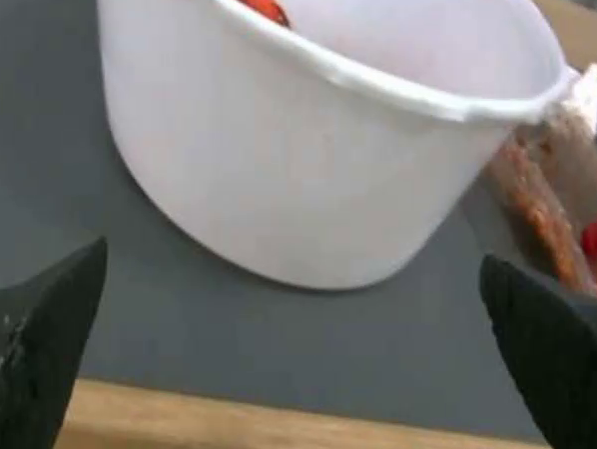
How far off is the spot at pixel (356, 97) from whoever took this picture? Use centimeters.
16.9 centimeters
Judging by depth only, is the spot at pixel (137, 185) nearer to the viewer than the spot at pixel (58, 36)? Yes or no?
yes
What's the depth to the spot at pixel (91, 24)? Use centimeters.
30.8 centimeters
